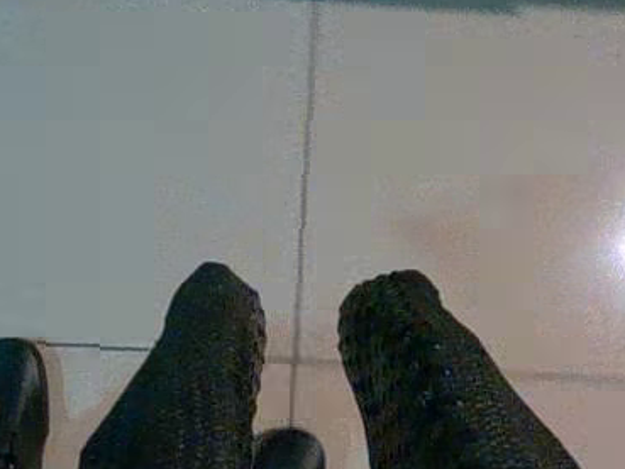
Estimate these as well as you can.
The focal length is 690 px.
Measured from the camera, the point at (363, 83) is 0.693 m away.
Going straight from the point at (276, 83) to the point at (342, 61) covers 0.072 m.
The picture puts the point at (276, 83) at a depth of 0.682 m.
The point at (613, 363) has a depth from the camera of 0.660 m.
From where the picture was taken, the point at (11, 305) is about 0.640 m away.
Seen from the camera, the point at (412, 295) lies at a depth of 0.093 m.
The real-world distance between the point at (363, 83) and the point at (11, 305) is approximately 0.411 m.
